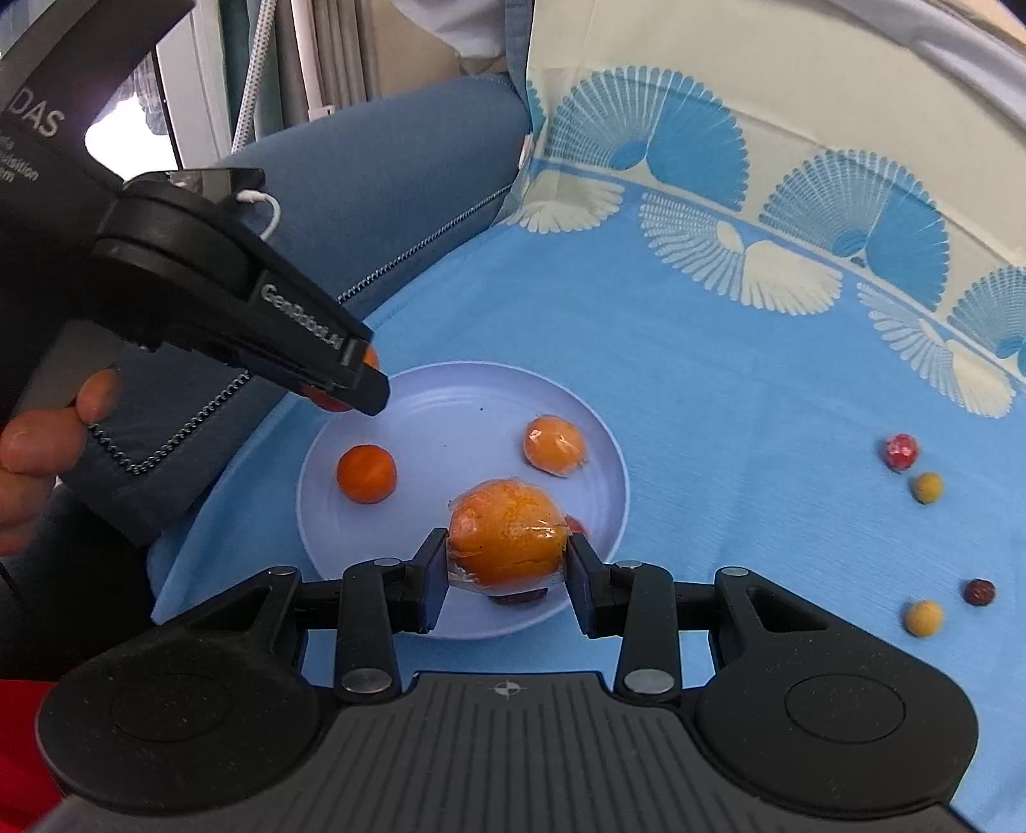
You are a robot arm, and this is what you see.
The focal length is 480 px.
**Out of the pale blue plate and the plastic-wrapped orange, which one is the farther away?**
the pale blue plate

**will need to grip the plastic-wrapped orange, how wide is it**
roughly 33mm

